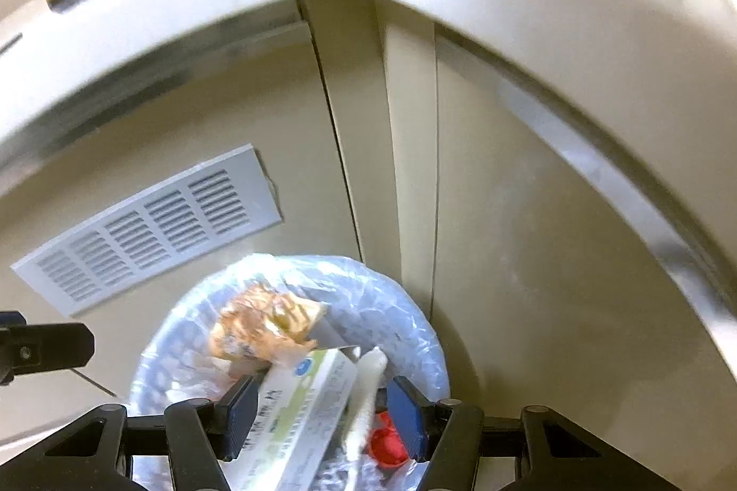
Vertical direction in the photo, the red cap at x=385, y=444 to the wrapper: up.
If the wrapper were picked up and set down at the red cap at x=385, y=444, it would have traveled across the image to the right.
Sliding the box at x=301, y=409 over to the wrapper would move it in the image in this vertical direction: up.
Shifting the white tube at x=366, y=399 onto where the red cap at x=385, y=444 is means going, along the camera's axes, 1 centimetre right, 3 centimetres down and 2 centimetres back.
